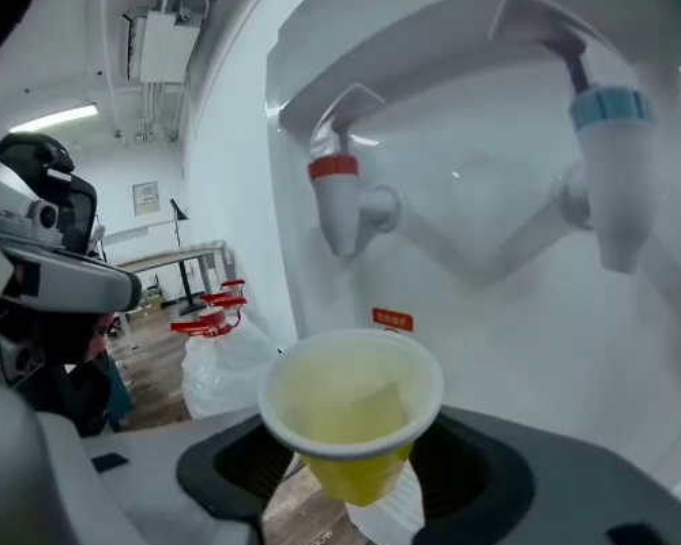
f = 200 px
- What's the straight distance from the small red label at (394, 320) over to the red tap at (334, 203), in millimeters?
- 91mm.
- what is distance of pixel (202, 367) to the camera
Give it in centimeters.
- 31.9cm.
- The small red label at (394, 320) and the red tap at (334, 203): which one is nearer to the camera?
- The red tap.
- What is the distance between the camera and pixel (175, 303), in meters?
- 2.808m.
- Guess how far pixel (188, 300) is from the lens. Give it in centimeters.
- 244.5cm.
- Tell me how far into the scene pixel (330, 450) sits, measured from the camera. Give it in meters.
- 0.048m.
